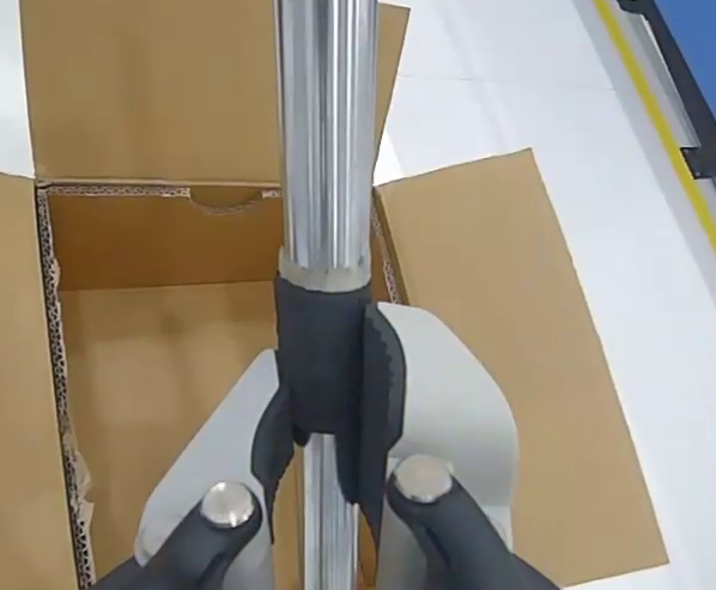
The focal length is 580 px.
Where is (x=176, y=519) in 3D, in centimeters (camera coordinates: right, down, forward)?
(-2.7, 3.4, 8.4)

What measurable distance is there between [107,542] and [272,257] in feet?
0.85

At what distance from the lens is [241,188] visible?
393 millimetres

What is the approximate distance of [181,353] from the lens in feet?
1.60

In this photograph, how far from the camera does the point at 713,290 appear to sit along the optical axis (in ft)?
6.67

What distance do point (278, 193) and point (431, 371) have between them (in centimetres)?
32.6

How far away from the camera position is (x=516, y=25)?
2069mm

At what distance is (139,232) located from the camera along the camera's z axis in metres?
0.41

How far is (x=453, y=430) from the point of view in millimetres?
94

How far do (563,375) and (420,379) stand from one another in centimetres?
31.7

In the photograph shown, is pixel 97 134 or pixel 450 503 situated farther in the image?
pixel 97 134

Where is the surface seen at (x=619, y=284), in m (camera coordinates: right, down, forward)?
(0.814, -0.019, 1.817)

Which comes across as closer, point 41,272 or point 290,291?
point 290,291

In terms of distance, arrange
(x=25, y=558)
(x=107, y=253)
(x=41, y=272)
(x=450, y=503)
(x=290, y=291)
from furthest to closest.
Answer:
(x=107, y=253), (x=41, y=272), (x=25, y=558), (x=290, y=291), (x=450, y=503)

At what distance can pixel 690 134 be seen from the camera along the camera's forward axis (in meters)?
2.34

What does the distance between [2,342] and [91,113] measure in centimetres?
13.8

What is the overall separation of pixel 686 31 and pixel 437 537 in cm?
282.3

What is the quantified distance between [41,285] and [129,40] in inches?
5.68

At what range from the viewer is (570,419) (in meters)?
0.38

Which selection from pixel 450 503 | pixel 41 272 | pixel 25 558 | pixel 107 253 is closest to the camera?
pixel 450 503

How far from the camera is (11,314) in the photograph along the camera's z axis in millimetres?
292

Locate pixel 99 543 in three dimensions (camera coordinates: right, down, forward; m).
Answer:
(-0.191, 0.185, 0.409)

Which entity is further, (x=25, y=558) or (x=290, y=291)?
(x=25, y=558)
